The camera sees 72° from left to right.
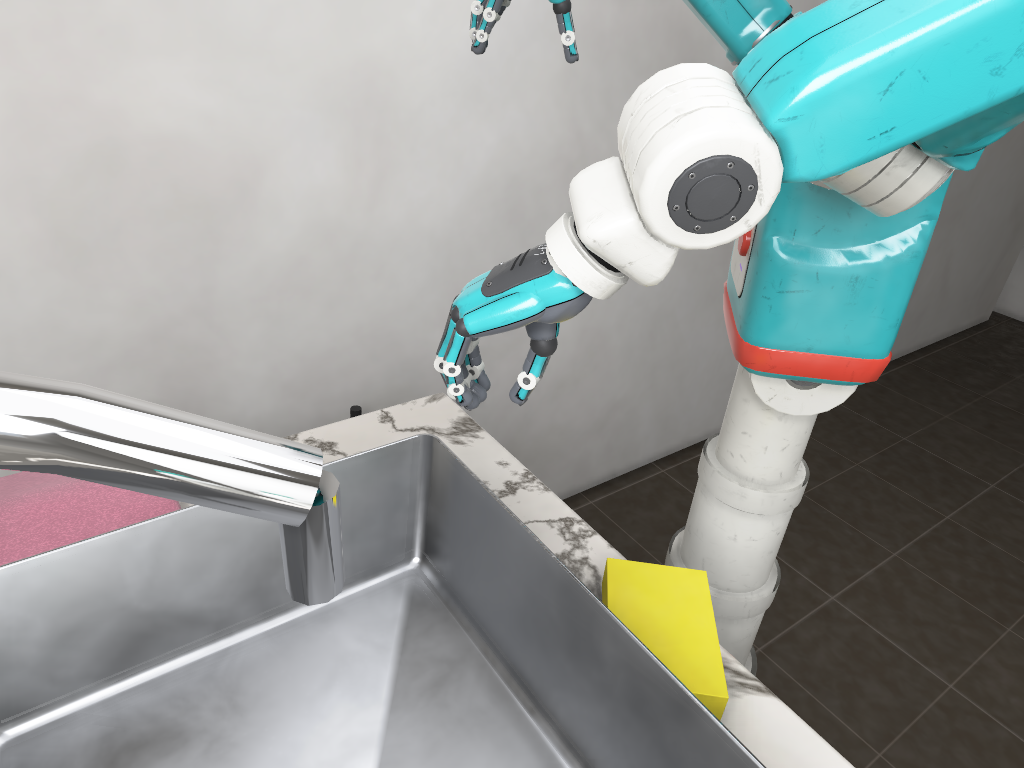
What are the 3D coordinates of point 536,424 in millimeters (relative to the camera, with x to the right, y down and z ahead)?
(63, 104, 1807)

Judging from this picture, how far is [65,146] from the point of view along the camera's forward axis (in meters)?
0.953

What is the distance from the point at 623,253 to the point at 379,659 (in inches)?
16.02

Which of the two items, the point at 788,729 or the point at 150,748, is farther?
the point at 788,729

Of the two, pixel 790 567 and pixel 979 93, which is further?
pixel 790 567

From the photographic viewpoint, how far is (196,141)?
1043 millimetres

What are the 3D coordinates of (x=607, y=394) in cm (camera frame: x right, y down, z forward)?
(26.2, 2.9, 192.5)

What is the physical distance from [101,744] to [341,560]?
0.301m

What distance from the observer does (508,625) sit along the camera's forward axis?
1.801 ft

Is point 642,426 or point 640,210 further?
point 642,426

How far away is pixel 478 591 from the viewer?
0.579m

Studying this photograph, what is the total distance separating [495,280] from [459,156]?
104.7cm

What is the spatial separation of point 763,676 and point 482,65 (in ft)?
4.608

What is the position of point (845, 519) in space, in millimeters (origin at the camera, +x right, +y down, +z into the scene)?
(980, 398, 2060)

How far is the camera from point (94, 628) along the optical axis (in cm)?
49.7

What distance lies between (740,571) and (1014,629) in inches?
55.54

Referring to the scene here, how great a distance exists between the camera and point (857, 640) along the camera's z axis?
1.675 m

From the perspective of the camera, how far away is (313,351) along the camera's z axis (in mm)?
1325

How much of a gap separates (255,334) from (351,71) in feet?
1.550

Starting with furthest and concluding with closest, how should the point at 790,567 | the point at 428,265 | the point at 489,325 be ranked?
1. the point at 790,567
2. the point at 428,265
3. the point at 489,325

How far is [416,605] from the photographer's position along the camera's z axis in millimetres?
608

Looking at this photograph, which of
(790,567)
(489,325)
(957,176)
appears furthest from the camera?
(957,176)

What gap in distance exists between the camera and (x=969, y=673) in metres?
1.618
